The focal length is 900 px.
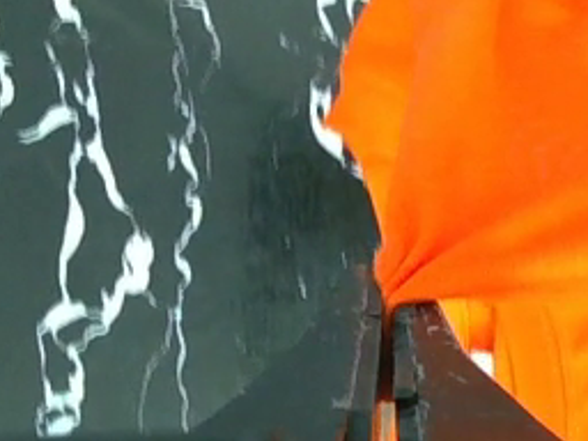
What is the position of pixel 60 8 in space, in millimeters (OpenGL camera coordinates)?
(-89, 83, -357)

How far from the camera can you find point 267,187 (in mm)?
337

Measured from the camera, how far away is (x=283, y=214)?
0.335 metres

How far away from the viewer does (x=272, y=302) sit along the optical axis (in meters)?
0.335

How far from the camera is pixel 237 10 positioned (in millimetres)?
343

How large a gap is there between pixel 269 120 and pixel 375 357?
0.784ft

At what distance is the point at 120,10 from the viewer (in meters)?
0.352

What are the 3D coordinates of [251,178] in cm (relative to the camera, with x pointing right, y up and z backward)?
(-1.5, 1.6, -33.9)

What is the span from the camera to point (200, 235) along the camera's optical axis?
0.342 m

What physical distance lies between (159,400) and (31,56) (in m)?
0.141

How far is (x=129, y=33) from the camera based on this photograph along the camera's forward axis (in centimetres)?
35.1

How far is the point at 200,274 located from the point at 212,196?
0.096 ft

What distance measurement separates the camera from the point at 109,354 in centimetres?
34.7

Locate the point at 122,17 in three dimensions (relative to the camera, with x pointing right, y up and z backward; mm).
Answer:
(-65, 78, -352)

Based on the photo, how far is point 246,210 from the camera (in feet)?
1.110
